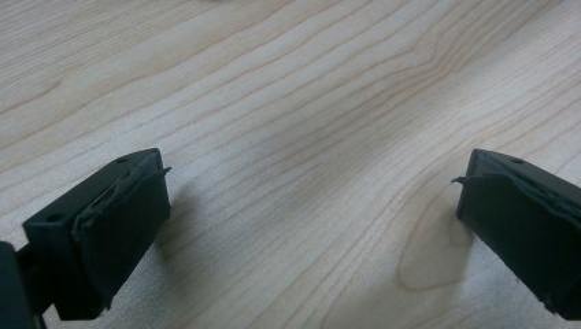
Measure pixel (314, 22) to pixel (324, 272), straight line. I need it in cm. Tell me briefly. I get 10.1 cm.
Is pixel (324, 272) nearer than 4 cm to the camera or not? True or false? false
What's the additional depth of pixel (108, 61) compared with pixel (124, 180), in cm? Tell me briefly. 5.1 cm farther.
is the camera less than 9 cm away from pixel (150, 18)
True or false? false
Determine whether pixel (314, 22) or pixel (139, 276) is closer to the camera. Tell me briefly. Pretty sure it's pixel (139, 276).
Tell me how far into the scene pixel (439, 152) sits, measured from the camera. I need it in cm. Tell me briefly. Estimated at 10.8 cm.
Not the pixel distance, the real one: how far is pixel (139, 276) from pixel (108, 61), in cm? Tell me briefly. Roughly 8.5 cm in a straight line.
